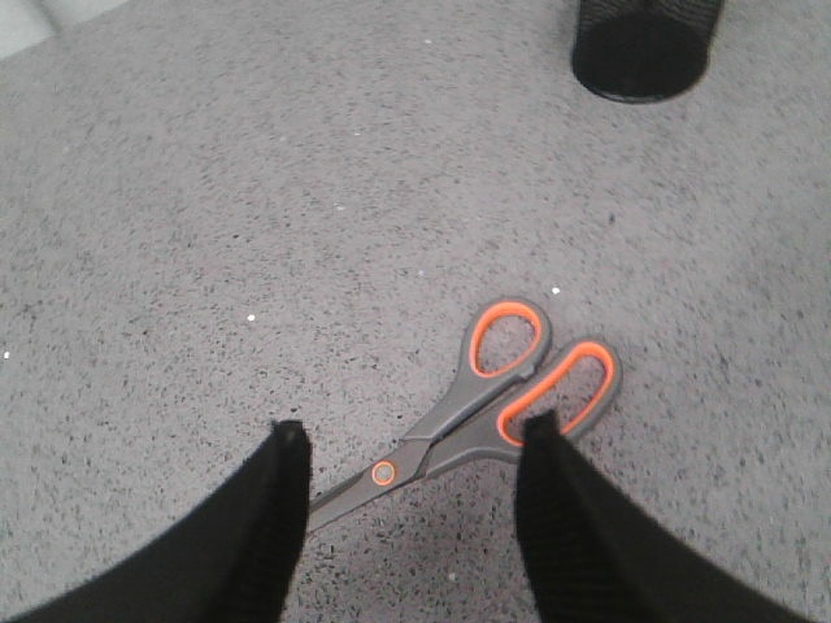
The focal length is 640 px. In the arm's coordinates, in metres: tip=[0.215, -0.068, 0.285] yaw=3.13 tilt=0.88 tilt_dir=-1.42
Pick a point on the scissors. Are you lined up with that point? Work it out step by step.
Scissors: pixel (462, 428)
Where the gripper would land if lowered vertically: (477, 568)
Gap right in the image ≈ -0.005 m
Gap up in the image ≈ 0.057 m
Image right, in the arm's axes = (cos(yaw), sin(yaw)) = (cos(3.13), sin(3.13)) = (-1.000, 0.012)
Image up, in the arm's axes = (-sin(yaw), cos(yaw)) = (-0.012, -1.000)
Move = gap right · image right + gap up · image up = -0.005 · (-1.000, 0.012) + 0.057 · (-0.012, -1.000) = (0.004, -0.057) m
Target = tip + move = (0.215, -0.068) + (0.004, -0.057) = (0.219, -0.125) m
Distance to move = √(0.004² + (-0.057)²) = 0.057 m
Lined up (within 0.02 m)? 0.057 ≥ 0.02, so no
